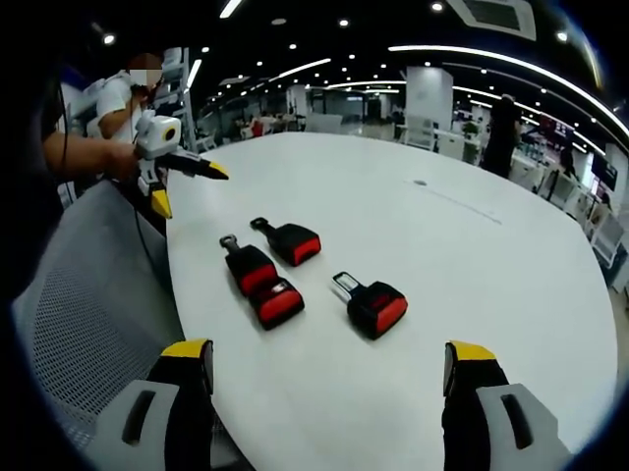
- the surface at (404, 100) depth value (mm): 4241
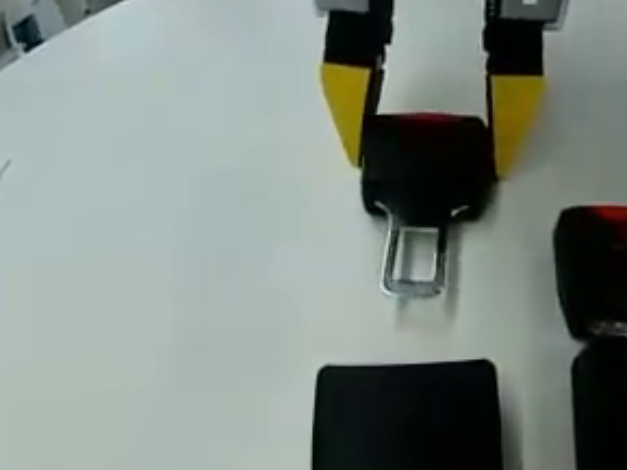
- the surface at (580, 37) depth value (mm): 262
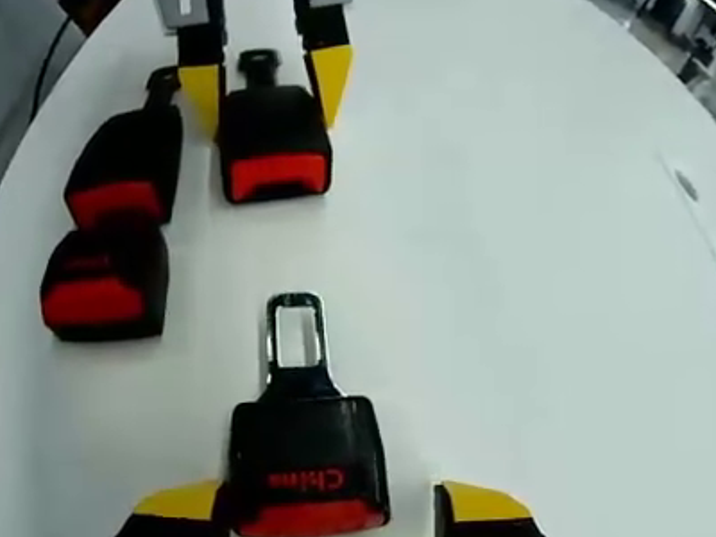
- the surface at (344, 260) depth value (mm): 176
